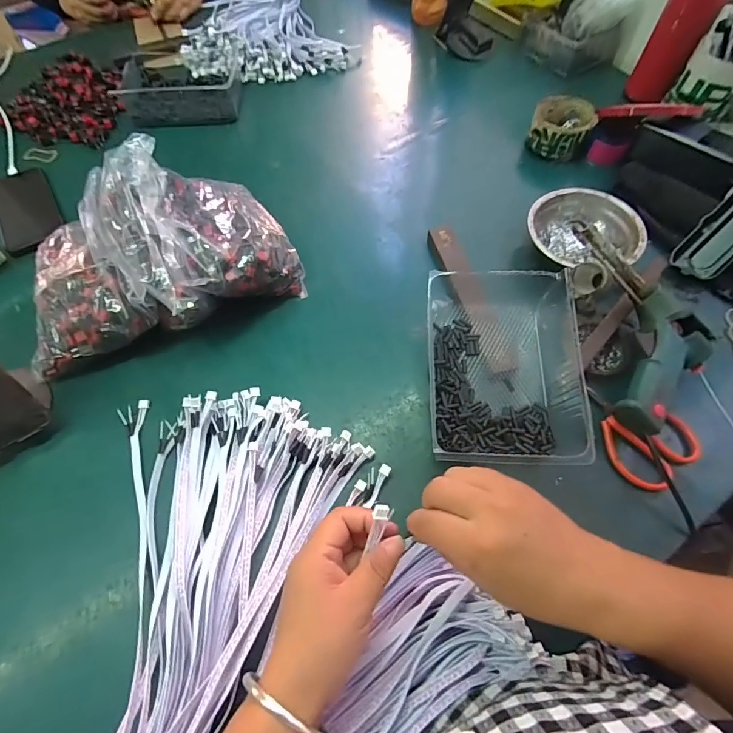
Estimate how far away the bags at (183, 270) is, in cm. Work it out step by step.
Endpoints: (31, 363), (304, 271)
True size ≈ 31.1 cm
Size in pixels = √((304 − 31)² + (363 − 271)²) = 288 px
Focal length ≈ 410 px
Distance from the camera = focal length × true size / size in pixels = 410 × 31.1 / 288 = 44.3 cm
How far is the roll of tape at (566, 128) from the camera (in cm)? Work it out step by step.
Endpoints: (530, 124), (597, 123)
True size ≈ 9.6 cm
Size in pixels = √((597 − 530)² + (124 − 123)²) = 67 px
Distance from the camera = focal length × true size / size in pixels = 410 × 9.6 / 67 = 58.7 cm
